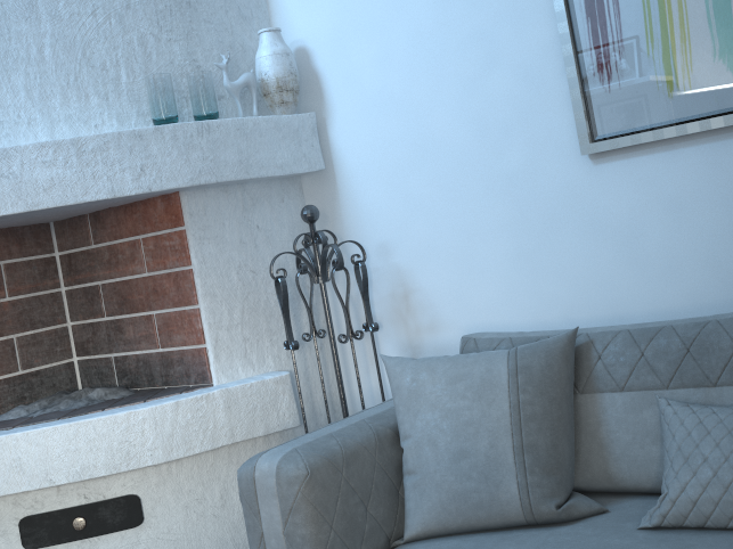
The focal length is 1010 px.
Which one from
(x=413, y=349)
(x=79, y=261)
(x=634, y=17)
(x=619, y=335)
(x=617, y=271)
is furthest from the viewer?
(x=79, y=261)

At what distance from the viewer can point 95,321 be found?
4.03m

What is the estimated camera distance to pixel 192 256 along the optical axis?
144 inches

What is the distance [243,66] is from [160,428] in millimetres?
1402

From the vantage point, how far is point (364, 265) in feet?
11.9

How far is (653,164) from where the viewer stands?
3116 mm

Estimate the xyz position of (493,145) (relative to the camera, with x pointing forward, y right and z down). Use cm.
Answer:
(345, 43, -44)

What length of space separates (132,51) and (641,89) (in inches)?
70.1

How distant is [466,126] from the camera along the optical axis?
350cm

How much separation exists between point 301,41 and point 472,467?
204 centimetres

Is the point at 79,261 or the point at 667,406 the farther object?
the point at 79,261

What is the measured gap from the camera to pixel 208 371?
3.66 meters

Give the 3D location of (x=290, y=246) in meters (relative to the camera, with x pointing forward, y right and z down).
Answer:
(3.91, -0.30, -0.11)

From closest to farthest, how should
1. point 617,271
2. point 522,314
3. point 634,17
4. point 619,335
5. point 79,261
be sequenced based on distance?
point 619,335, point 634,17, point 617,271, point 522,314, point 79,261

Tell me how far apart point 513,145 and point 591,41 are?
1.45ft

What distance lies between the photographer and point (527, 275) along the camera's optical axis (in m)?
3.44

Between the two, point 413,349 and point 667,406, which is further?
point 413,349

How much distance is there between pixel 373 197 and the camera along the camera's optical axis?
12.4ft

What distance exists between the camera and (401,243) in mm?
3744

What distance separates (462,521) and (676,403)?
22.9 inches

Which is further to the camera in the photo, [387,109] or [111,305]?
[111,305]

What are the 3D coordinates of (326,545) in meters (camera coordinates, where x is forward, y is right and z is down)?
(2.46, -0.10, 0.65)

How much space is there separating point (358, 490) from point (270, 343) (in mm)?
1323
